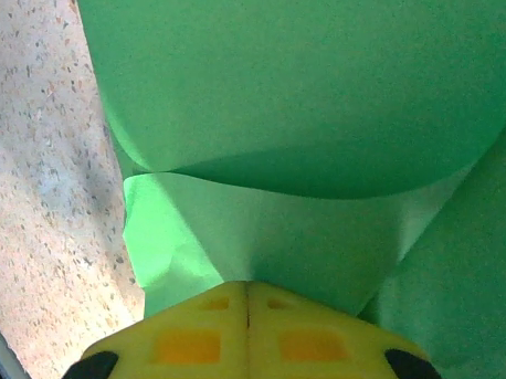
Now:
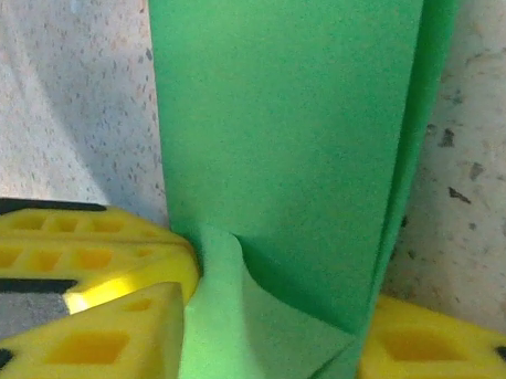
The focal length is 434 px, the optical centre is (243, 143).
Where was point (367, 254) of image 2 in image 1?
moved
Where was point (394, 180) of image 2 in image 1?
moved
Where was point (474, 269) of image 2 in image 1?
out of view
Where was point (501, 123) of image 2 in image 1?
out of view
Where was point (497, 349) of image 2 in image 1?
on the gripper
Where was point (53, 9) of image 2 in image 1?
out of view
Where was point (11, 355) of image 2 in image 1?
on the gripper
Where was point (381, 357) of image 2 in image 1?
on the gripper
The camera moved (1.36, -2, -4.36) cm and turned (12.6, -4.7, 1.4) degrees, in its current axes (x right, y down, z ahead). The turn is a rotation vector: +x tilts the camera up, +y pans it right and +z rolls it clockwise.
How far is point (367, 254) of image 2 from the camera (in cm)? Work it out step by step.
Match in image 1: it moved, so can't triangulate
Depth by eye ≈ 8.1 cm
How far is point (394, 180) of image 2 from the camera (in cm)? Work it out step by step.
Match in image 1: it moved, so can't triangulate
Depth by eye ≈ 7.7 cm
